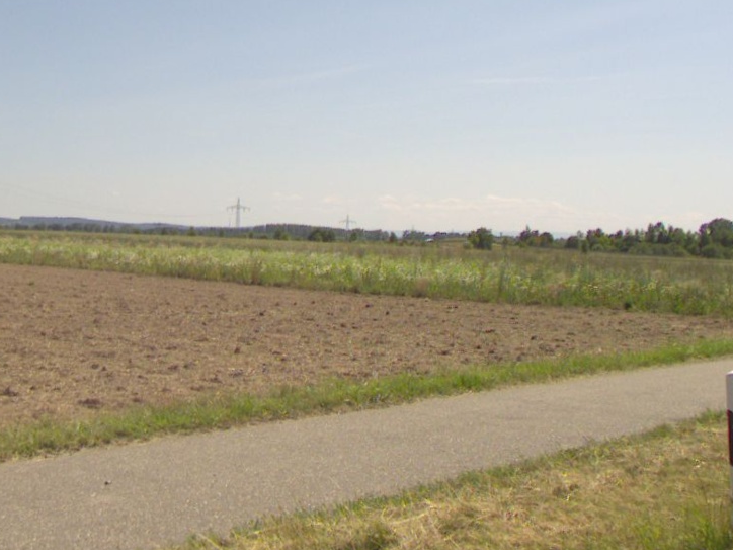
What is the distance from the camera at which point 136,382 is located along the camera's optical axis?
1380 cm

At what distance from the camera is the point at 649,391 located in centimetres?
1493

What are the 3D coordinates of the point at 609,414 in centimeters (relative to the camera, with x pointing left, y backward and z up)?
(-264, -1245, -153)

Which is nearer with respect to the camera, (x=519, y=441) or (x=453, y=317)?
(x=519, y=441)

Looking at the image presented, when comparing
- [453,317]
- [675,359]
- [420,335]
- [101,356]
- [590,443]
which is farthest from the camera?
[453,317]

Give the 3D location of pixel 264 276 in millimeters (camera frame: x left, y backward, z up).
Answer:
(4382, -43694, -65)

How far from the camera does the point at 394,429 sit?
1055 cm

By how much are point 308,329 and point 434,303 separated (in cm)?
1306

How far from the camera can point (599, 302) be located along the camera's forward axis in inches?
1513

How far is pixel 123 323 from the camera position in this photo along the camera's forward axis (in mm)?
21777

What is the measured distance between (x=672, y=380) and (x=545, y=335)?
8263mm

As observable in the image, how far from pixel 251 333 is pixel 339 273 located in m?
23.1

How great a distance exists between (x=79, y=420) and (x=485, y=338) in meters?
15.1

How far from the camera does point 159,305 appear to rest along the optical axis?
2894 cm

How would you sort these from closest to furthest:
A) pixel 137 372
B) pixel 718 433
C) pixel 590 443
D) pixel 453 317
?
pixel 590 443
pixel 718 433
pixel 137 372
pixel 453 317

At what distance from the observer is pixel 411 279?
4239 cm

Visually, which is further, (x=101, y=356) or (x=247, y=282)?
(x=247, y=282)

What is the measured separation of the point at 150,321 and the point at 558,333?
32.4ft

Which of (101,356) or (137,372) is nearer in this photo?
(137,372)

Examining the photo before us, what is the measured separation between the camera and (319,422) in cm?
1086

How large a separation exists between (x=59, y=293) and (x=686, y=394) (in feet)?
72.5

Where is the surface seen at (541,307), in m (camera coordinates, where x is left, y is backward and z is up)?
(-5.43, -35.28, -1.02)

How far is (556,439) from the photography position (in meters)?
10.8
